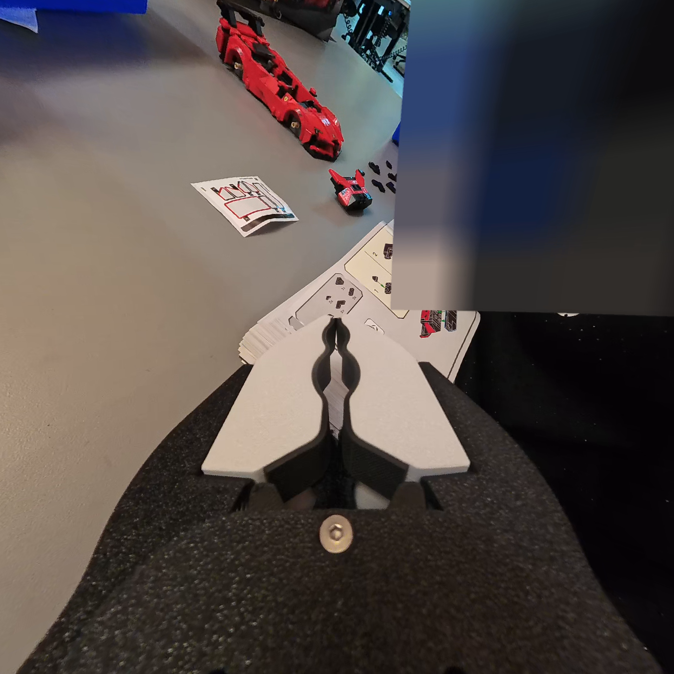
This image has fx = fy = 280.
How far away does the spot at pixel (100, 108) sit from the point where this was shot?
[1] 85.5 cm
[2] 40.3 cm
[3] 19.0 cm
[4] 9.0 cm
3
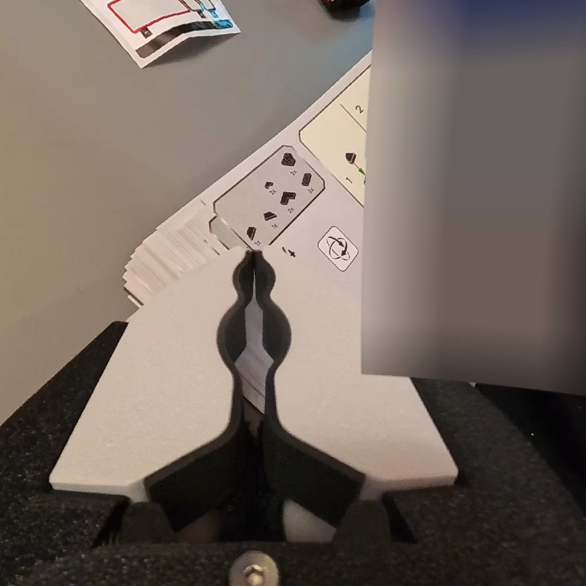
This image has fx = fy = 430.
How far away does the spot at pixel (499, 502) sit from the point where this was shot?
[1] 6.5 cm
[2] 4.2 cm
1
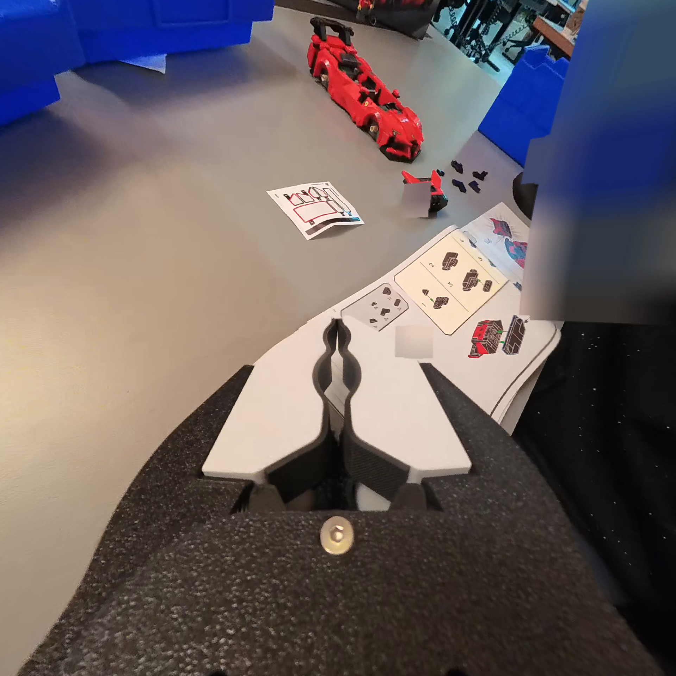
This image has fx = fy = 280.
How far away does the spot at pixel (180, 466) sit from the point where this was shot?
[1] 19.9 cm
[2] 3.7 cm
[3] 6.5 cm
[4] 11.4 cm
3
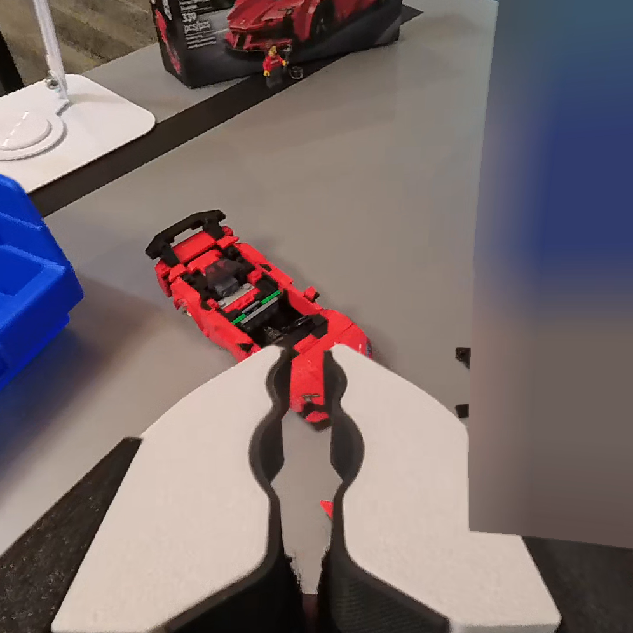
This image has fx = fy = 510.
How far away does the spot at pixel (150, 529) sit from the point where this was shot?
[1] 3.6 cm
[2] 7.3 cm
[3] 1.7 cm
2
